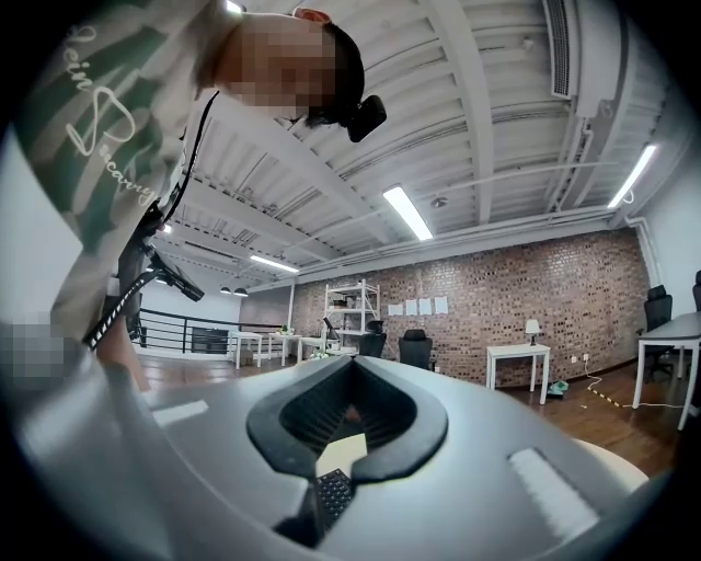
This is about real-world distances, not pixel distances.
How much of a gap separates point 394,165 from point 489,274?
226.7cm

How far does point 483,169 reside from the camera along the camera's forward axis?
4.233 ft

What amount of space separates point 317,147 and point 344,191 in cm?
62.6

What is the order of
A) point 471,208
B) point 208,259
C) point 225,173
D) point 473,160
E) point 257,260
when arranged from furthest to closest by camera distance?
1. point 208,259
2. point 257,260
3. point 471,208
4. point 225,173
5. point 473,160

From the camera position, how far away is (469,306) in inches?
95.14

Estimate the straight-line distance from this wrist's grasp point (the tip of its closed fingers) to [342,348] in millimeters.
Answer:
3433

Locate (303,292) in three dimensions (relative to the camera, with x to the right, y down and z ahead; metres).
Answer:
(-1.563, 0.499, 4.918)

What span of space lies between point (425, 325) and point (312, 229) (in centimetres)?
286.8

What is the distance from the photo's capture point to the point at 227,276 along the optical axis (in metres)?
4.851

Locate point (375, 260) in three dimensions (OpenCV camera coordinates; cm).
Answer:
(44.9, -34.5, 362.5)

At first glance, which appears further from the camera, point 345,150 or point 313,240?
point 313,240

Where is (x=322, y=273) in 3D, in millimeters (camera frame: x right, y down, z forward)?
(-908, -67, 4573)

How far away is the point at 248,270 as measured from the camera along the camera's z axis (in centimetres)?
475.0

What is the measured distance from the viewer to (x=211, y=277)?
4.423 m

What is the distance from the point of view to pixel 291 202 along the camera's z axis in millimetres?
2415

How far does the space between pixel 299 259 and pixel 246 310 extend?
3100 millimetres

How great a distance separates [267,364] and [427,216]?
4727 millimetres

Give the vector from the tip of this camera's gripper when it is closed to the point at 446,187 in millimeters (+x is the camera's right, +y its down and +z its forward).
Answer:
(1000, -1008, 1431)

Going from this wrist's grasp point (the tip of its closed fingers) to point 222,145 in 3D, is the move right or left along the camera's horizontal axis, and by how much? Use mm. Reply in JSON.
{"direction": "left", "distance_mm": 1514}

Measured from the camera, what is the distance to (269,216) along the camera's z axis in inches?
107.74

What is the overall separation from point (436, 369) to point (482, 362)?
0.779 m

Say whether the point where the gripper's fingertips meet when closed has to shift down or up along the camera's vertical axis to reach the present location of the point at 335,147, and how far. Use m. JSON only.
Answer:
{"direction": "up", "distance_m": 1.446}

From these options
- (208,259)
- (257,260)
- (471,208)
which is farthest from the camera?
(208,259)

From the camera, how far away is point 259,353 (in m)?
3.299

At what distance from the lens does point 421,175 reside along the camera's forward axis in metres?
1.841

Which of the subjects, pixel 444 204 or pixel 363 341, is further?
pixel 363 341
